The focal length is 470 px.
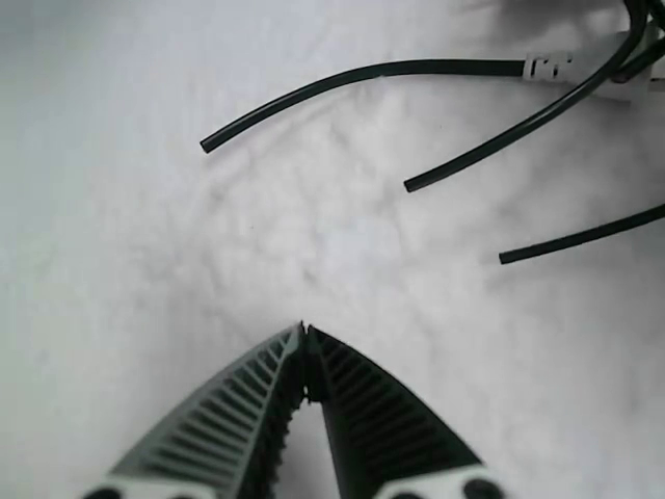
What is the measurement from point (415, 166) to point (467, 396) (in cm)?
6.9

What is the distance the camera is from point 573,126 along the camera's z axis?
13.7 centimetres

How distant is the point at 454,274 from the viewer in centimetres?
13.9

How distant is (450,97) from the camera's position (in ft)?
0.489

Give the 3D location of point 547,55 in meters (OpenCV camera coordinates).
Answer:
(0.066, -0.055, 0.140)

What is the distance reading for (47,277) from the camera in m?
0.187

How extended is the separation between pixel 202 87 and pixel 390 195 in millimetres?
86

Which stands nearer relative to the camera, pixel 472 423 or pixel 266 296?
pixel 472 423

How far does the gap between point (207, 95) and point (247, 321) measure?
87mm

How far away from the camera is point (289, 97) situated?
0.543ft

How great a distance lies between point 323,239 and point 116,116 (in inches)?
4.11

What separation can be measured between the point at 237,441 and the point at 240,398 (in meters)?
0.012

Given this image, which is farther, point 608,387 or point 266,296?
point 266,296

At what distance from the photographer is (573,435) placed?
0.401 ft

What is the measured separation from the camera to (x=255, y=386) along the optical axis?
10.4cm

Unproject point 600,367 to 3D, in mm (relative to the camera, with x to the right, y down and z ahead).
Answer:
(72, 32, 123)

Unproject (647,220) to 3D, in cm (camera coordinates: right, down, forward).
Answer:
(8.6, -0.6, 12.5)

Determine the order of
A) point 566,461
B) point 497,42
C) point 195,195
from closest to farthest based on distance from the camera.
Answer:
point 566,461
point 497,42
point 195,195

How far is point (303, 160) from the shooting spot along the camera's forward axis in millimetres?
161

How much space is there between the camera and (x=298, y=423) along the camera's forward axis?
143 mm

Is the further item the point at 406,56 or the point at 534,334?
the point at 406,56

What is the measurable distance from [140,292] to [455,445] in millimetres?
126

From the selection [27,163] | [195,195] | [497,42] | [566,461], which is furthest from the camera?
[27,163]
